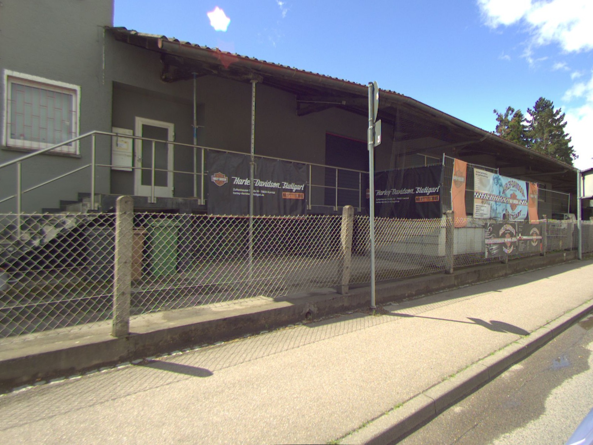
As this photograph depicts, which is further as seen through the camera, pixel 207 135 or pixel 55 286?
pixel 207 135

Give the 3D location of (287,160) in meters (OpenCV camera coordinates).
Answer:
(-0.20, -1.50, 9.19)

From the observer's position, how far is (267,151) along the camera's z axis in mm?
10830

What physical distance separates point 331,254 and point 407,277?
13.4 feet

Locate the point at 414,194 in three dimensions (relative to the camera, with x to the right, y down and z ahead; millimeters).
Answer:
(3200, -739, 9819)

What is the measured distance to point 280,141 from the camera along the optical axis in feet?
36.5

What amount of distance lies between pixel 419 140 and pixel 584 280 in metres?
8.83

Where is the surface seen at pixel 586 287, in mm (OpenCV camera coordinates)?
(6252, 1338, 7626)

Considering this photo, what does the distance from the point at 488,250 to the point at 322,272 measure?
154 inches

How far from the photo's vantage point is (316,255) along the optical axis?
33.9ft

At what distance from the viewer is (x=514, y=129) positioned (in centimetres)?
6189

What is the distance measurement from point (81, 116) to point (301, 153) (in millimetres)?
5954

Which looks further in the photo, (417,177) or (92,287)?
(417,177)

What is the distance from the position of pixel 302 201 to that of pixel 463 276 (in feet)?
18.0

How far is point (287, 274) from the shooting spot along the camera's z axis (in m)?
7.57

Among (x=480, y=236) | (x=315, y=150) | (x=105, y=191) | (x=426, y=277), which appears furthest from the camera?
(x=315, y=150)

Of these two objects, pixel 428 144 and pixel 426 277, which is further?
pixel 428 144

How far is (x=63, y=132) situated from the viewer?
7.94m

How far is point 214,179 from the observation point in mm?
7954

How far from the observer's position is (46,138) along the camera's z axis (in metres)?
7.66

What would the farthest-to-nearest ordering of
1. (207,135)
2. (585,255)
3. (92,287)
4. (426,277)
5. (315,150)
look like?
1. (585,255)
2. (315,150)
3. (207,135)
4. (426,277)
5. (92,287)

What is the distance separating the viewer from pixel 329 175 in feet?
42.0

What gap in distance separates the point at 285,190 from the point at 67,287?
16.0 ft
